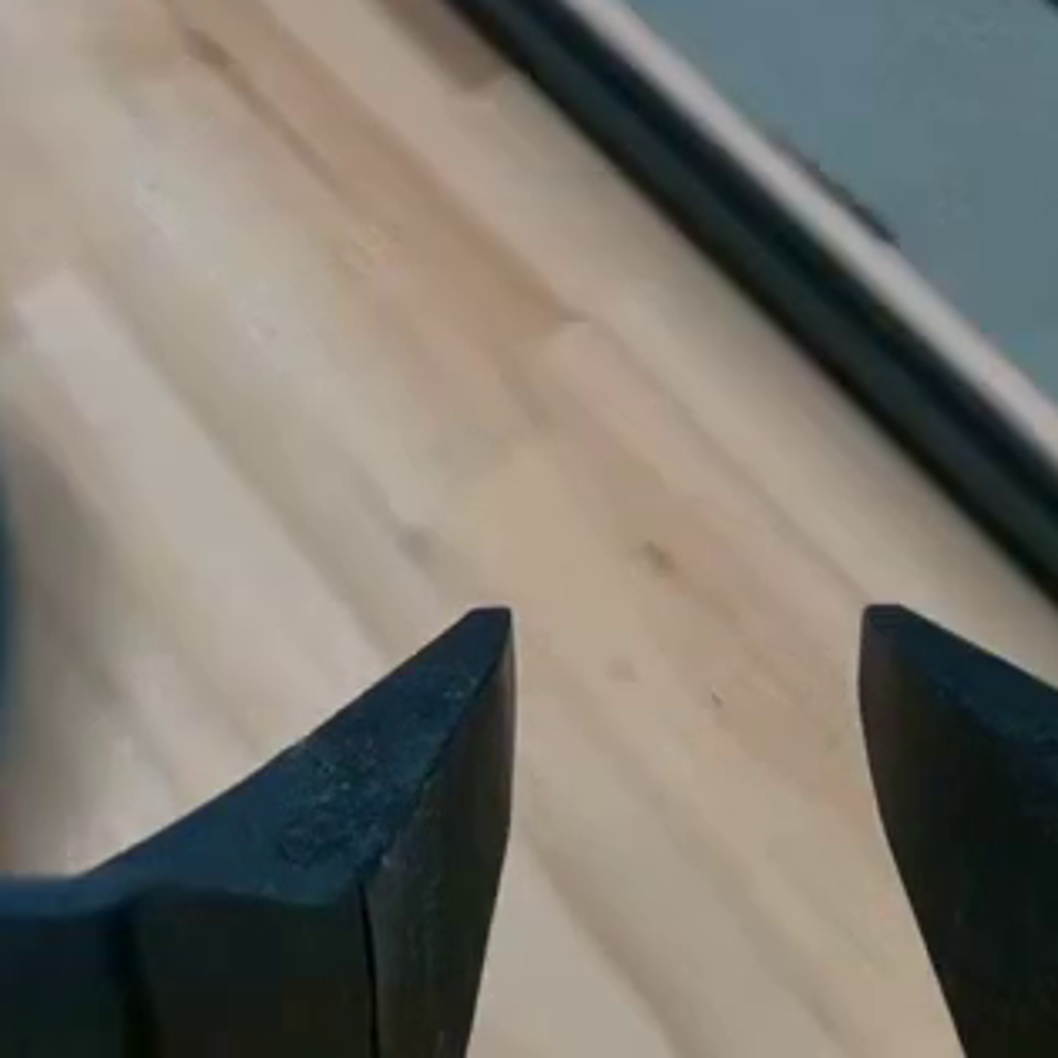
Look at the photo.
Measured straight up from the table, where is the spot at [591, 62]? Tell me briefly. Measured up from the table, the spot at [591, 62] is at 0.6 in.
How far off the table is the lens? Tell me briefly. The camera is 10.2 in above the table.
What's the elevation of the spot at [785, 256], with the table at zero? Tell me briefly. Relative to the table, the height of the spot at [785, 256] is 0.6 in.
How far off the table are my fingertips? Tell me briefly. The fingertips are 5.9 in off the table.
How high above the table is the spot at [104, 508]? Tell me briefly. The spot at [104, 508] is 0.0 in above the table.
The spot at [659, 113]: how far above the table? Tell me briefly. Relative to the table, the height of the spot at [659, 113] is 0.7 in.
